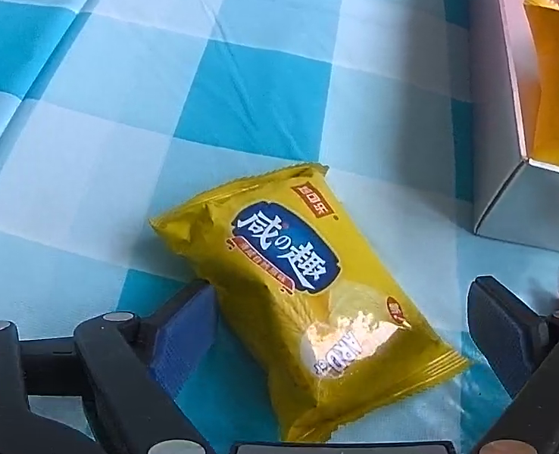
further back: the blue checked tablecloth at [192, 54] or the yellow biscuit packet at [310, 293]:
The blue checked tablecloth
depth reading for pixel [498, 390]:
17 centimetres
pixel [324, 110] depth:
22 centimetres
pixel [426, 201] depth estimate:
21 centimetres
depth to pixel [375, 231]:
20 centimetres
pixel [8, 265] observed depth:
17 centimetres
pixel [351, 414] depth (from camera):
14 centimetres
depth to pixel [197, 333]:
13 centimetres
